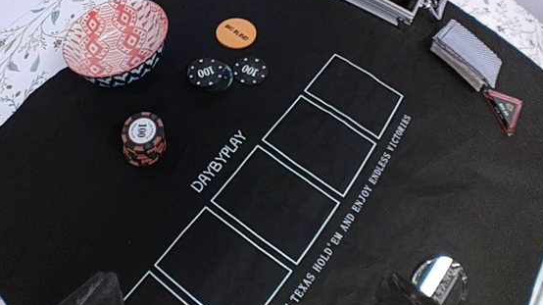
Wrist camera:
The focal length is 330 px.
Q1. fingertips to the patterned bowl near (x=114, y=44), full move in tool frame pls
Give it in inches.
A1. left 6.3 inches / up 0.5 inches / forward 12.2 inches

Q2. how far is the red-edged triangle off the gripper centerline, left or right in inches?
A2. right 13.4 inches

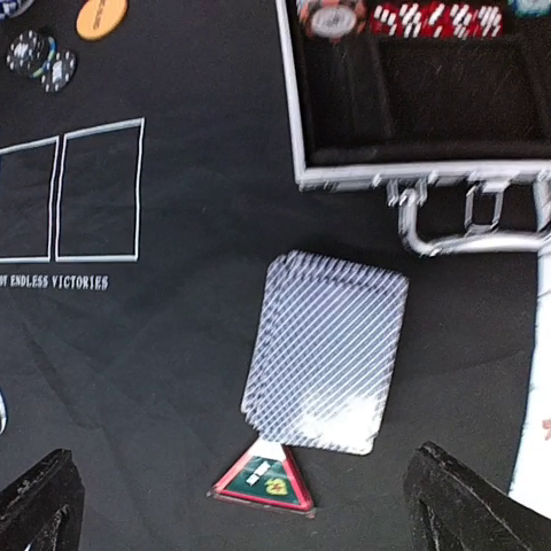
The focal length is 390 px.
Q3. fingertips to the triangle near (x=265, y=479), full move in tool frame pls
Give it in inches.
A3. right 0.6 inches / down 4.7 inches / forward 3.2 inches

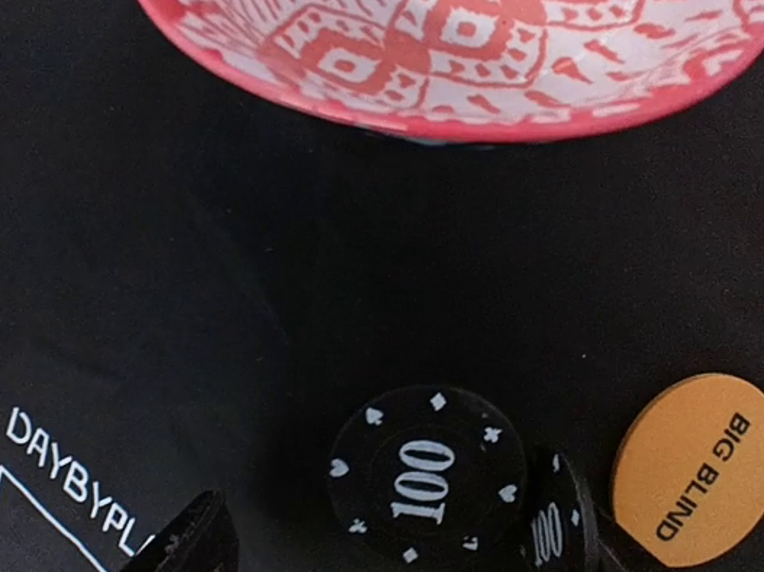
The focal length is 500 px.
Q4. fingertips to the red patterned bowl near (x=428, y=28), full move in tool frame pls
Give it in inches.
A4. right 0.4 inches / up 3.6 inches / forward 2.1 inches

